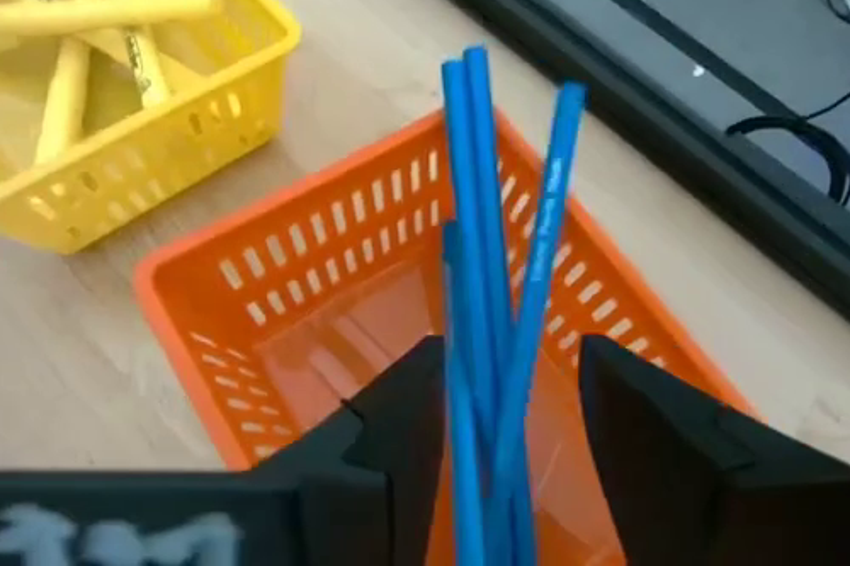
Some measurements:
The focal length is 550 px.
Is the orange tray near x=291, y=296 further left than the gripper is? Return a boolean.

True

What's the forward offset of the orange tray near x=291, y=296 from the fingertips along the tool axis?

2.8 in

